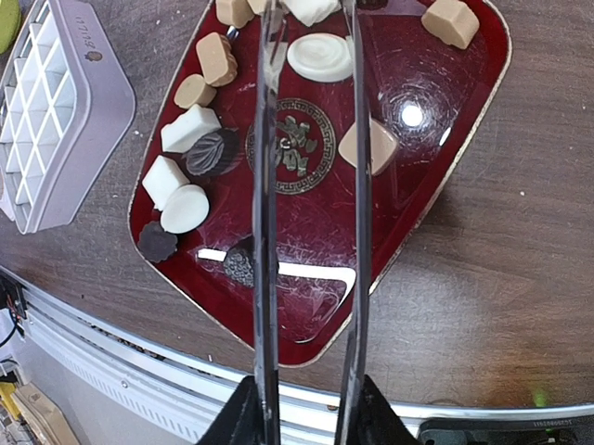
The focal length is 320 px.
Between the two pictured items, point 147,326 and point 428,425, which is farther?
point 147,326

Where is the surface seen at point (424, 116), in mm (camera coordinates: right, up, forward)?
(63, 53, 147)

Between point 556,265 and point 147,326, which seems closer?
point 556,265

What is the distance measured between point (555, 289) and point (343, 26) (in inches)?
7.52

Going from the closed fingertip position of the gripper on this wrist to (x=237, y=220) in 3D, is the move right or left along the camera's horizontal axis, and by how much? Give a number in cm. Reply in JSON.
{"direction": "left", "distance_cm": 4.2}

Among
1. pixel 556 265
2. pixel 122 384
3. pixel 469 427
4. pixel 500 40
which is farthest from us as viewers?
pixel 122 384

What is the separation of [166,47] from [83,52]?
0.072 meters

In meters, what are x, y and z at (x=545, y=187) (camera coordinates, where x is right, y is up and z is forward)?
(0.129, 0.017, 0.132)

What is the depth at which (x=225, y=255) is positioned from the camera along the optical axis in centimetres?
18.7

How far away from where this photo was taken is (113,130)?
0.209 metres

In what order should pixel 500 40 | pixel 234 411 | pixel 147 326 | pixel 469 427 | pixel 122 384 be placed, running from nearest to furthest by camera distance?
pixel 234 411, pixel 500 40, pixel 469 427, pixel 147 326, pixel 122 384

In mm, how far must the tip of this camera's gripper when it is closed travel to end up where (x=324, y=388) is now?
127

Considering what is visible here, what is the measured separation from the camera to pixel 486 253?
15.0 centimetres

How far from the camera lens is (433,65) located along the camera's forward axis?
0.458 feet

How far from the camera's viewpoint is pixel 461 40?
0.119 metres

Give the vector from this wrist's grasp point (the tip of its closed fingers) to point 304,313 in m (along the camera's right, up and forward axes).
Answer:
(0.000, -0.004, 0.099)

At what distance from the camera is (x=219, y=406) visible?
0.242m

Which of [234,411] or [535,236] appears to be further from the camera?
[535,236]

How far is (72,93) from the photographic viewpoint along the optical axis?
0.188 metres

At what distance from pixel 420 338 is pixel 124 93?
27.1cm

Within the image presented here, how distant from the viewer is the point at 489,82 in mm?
123

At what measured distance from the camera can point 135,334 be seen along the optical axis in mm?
265

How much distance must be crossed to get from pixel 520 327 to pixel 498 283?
0.113 feet

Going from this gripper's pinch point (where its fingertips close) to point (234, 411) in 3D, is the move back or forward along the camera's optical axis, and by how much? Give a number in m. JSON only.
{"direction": "back", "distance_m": 0.023}

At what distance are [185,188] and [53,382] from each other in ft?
1.846

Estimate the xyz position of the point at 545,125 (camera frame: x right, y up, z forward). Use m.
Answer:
(0.128, 0.050, 0.126)

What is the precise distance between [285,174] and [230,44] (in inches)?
3.56
